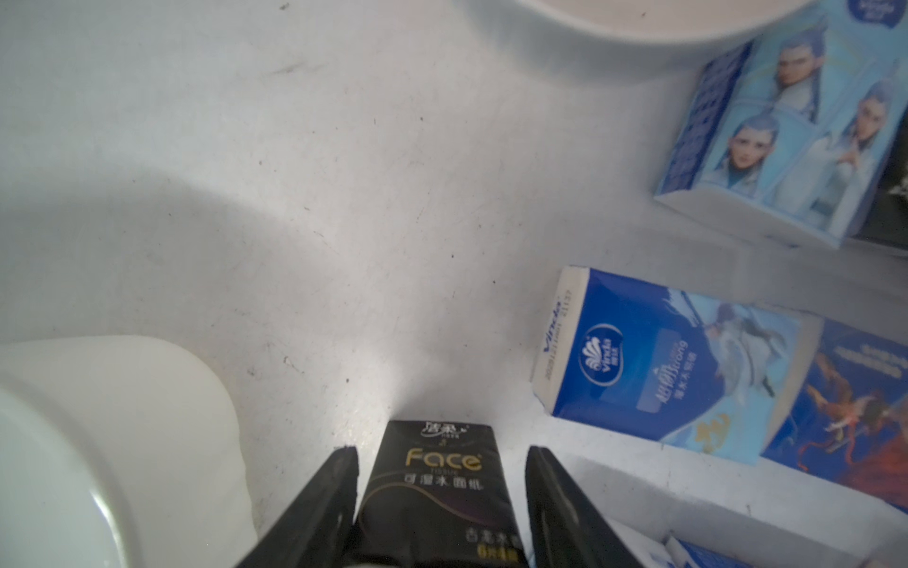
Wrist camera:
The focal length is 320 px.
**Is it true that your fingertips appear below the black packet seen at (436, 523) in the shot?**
no

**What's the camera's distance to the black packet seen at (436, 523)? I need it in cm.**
7.6

